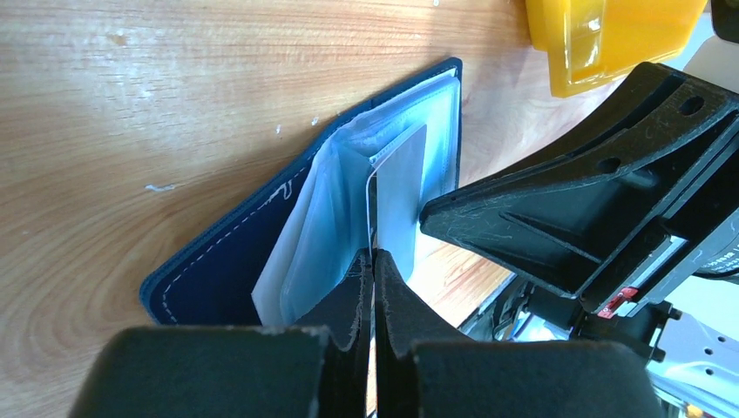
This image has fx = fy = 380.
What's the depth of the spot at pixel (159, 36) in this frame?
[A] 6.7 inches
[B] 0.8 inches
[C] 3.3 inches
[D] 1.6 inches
C
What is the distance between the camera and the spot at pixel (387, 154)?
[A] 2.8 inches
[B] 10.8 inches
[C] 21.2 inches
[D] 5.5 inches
D
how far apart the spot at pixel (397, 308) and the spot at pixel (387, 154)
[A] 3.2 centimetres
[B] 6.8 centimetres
B
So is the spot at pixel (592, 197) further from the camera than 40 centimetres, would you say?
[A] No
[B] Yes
A
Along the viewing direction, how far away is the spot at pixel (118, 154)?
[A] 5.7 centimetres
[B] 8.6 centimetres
B
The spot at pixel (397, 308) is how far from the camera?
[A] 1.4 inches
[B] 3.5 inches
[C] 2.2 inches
B
